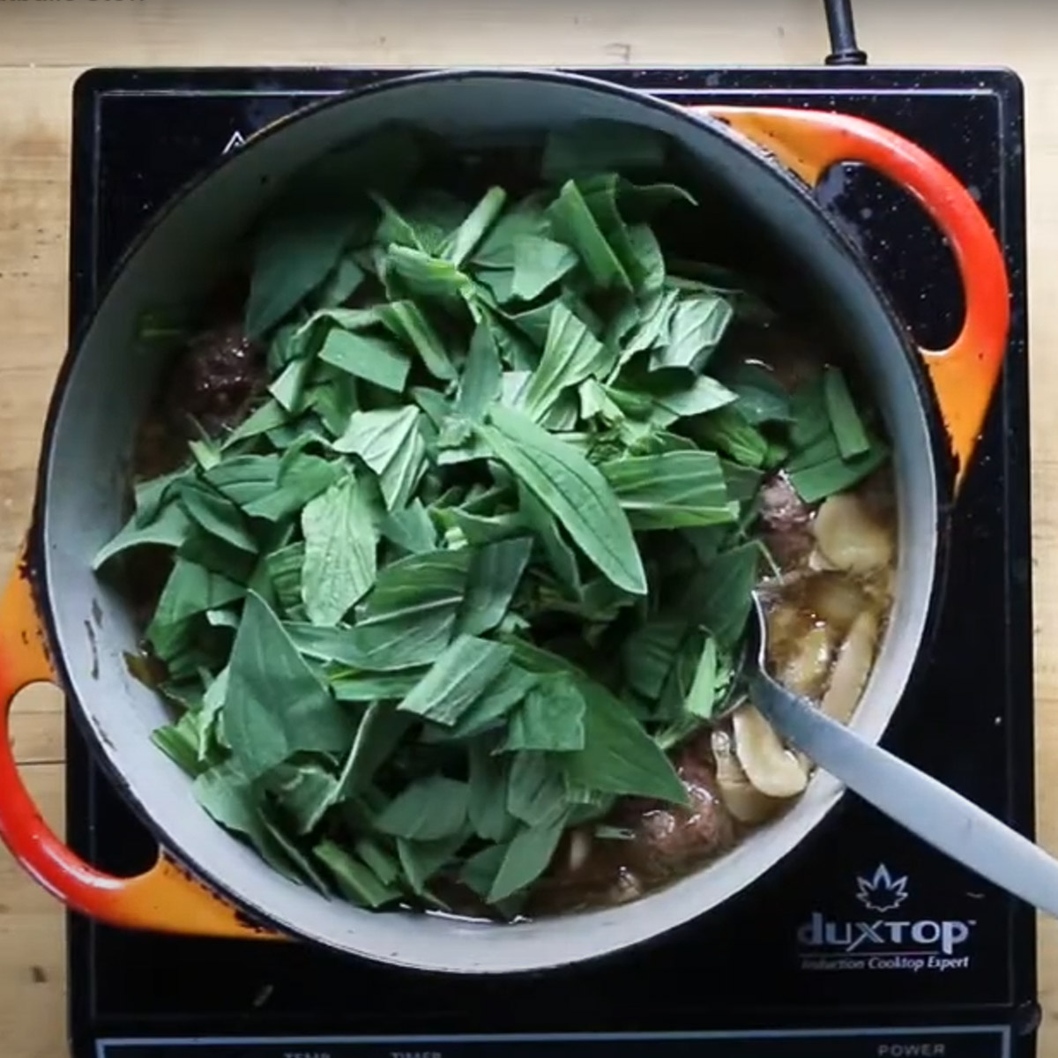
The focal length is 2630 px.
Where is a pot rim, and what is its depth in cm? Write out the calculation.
Position in the image: (363, 92)
Edge pixels: (64, 689), (871, 270)
Apparent size = √((871 − 64)² + (689 − 270)²) = 909 px
True size ≈ 25.4 cm
Depth = focal length × true size ÷ apparent size = 2630 × 25.4 ÷ 909 = 73.5 cm
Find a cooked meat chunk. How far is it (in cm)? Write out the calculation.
Position in the image: (678, 823)
Edge pixels: (644, 874), (711, 755)
Apparent size = √((711 − 644)² + (874 − 755)²) = 137 px
True size ≈ 4.1 cm
Depth = focal length × true size ÷ apparent size = 2630 × 4.1 ÷ 137 = 78.7 cm
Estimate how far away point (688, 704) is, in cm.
76.8
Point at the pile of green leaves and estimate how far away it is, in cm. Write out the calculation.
Position in the image: (471, 522)
Edge pixels: (328, 892), (624, 130)
Apparent size = √((624 − 328)² + (892 − 130)²) = 817 px
True size ≈ 24.1 cm
Depth = focal length × true size ÷ apparent size = 2630 × 24.1 ÷ 817 = 77.6 cm
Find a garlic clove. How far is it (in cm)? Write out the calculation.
Position in the image: (766, 756)
Edge pixels: (735, 710), (793, 795)
Apparent size = √((793 − 735)² + (795 − 710)²) = 103 px
True size ≈ 3.1 cm
Depth = focal length × true size ÷ apparent size = 2630 × 3.1 ÷ 103 = 79.2 cm
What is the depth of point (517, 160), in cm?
81.5
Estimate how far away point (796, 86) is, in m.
0.84
